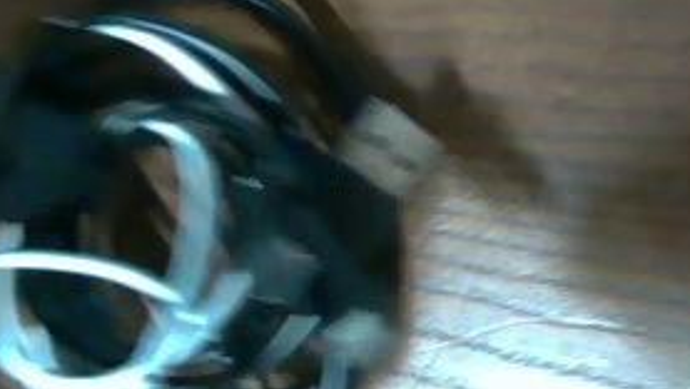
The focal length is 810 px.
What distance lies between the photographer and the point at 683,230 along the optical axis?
129mm

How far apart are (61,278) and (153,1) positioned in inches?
2.40

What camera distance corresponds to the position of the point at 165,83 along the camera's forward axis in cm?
16.1

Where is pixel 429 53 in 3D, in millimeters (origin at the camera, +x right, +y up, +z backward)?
(16, 26, -149)

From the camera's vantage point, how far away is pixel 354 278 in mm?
146

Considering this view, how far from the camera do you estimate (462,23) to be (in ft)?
0.476

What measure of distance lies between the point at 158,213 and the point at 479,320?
0.235 ft

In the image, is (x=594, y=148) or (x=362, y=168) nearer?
(x=594, y=148)

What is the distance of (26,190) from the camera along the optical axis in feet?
0.512

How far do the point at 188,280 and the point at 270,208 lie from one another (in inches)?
0.77

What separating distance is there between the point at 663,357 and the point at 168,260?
100 mm

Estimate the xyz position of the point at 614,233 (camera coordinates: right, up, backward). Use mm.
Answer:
(46, -7, -134)

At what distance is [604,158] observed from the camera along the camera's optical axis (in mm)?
134

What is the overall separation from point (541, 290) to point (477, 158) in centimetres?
2.6

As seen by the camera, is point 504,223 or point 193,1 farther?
point 193,1

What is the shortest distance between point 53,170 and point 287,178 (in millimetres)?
49

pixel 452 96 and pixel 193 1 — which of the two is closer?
pixel 452 96

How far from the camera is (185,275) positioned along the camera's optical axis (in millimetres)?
144

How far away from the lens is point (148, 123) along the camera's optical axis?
0.160 metres

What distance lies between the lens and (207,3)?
17.0 centimetres

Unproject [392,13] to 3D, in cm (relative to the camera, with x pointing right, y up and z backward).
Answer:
(0.9, 3.3, -15.2)
